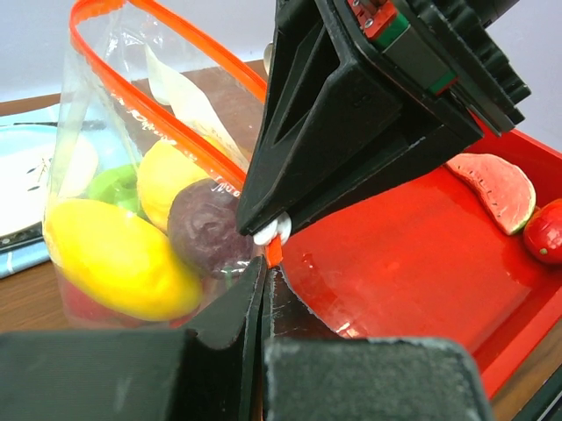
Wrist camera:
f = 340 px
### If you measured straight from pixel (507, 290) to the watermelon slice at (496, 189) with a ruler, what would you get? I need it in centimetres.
15.1 cm

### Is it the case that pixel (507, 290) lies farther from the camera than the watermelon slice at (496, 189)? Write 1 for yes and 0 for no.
0

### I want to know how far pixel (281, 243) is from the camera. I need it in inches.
5.3 in

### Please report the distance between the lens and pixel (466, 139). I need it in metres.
0.108 m

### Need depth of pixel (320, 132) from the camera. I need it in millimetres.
99 mm

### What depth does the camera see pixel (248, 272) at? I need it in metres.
0.130 m

